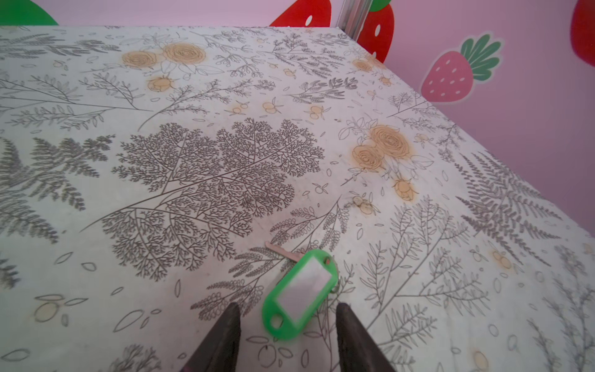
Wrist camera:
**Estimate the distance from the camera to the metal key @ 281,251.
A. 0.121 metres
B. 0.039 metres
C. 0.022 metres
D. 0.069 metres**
A. 0.121 metres

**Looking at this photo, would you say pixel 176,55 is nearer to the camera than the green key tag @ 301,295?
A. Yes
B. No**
B. No

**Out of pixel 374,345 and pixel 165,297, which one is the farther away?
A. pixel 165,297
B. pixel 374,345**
A. pixel 165,297

